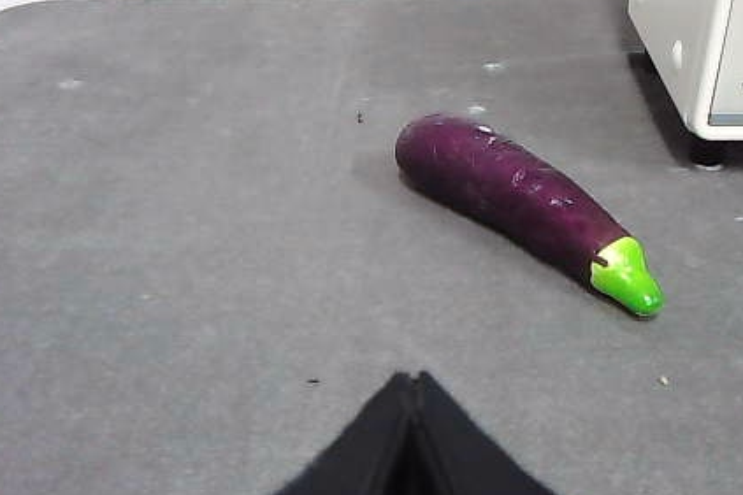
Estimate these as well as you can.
The eggplant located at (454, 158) lies roughly 27.6 centimeters from the fingertips.
